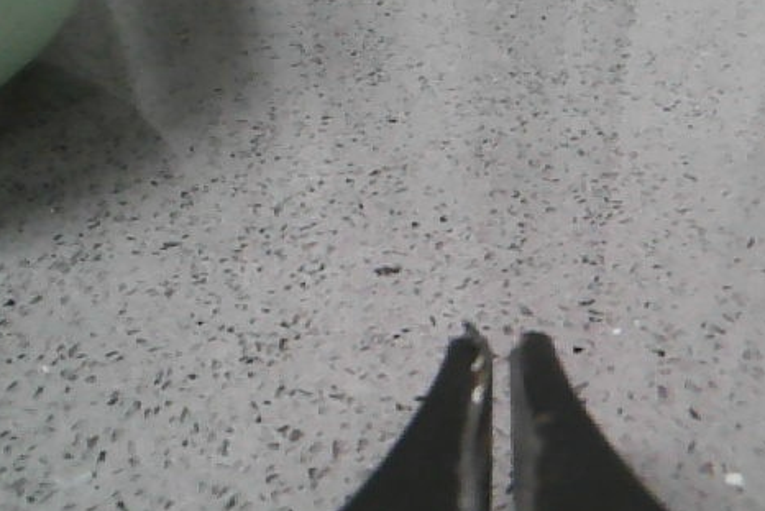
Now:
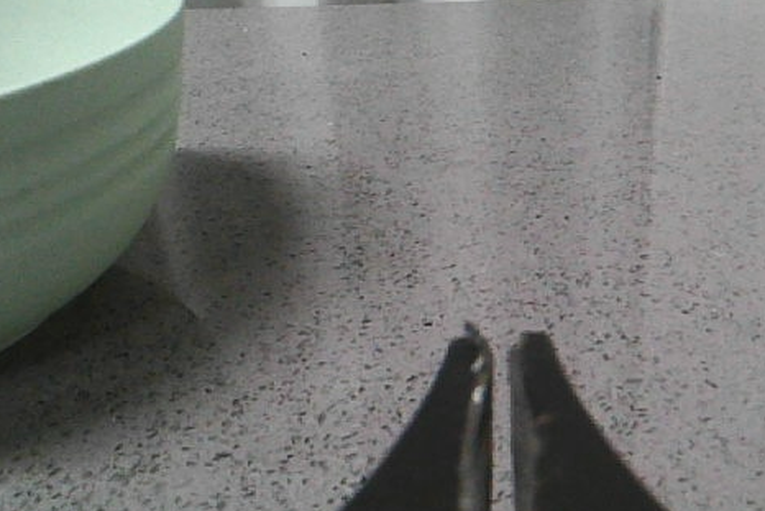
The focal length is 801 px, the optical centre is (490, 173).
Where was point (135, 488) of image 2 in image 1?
[76, 276]
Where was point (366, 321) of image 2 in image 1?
[326, 117]
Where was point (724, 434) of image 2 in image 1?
[702, 224]
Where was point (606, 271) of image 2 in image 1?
[584, 71]
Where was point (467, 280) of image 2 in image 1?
[434, 78]
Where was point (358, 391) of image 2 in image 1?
[317, 185]
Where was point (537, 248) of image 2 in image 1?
[511, 48]
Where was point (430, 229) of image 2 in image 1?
[396, 28]
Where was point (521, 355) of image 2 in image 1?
on the gripper
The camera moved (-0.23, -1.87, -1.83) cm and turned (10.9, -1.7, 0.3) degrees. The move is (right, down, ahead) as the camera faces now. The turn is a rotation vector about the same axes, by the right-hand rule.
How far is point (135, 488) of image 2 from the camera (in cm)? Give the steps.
In image 1: (76, 276)
Lens distortion: small
With the camera's turn undone = (76, 276) rotated by (-10.9, 1.7, -0.3) degrees = (89, 436)
Parallax in y = 436 - 488 = -52 px
Pixels from centre = 436 - 173 = 263 px
Depth = (focal length × move down - pixels from centre × move ahead) / parallax = (801 × (-1.87) - 263 × (-1.83)) / (-52) = (-1497.87 - (-481.29)) / (-52) = -1016.58 / (-52) = 19.5 cm
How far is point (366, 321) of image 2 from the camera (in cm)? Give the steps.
In image 1: (326, 117)
Lens distortion: small
With the camera's turn undone = (326, 117) rotated by (-10.9, 1.7, -0.3) degrees = (350, 271)
Parallax in y = 271 - 321 = -50 px
Pixels from centre = 271 - 173 = 98 px
Depth = (focal length × move down - pixels from centre × move ahead) / parallax = (801 × (-1.87) - 98 × (-1.83)) / (-50) = (-1497.87 - (-179.34)) / (-50) = -1318.53 / (-50) = 26.4 cm
